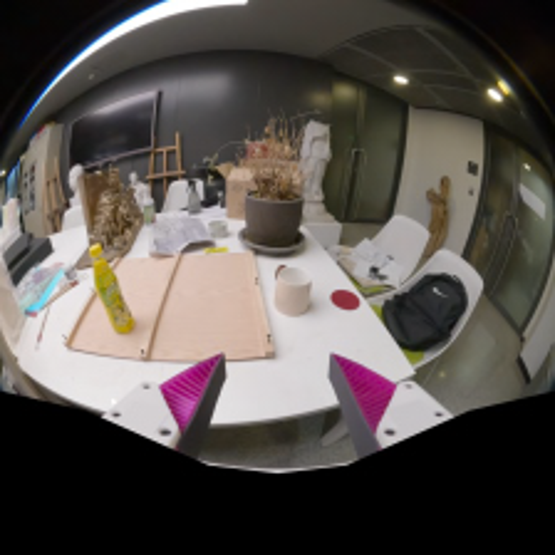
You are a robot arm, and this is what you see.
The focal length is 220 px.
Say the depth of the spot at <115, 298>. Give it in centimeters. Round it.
38 cm.
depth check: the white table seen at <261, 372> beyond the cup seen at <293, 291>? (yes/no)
No.
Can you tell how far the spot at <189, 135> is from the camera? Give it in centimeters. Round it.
206 cm.
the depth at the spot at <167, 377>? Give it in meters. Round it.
0.36 m.
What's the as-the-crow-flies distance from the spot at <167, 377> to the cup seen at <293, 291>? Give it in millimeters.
347 mm.
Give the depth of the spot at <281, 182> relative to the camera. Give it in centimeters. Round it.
74 cm.
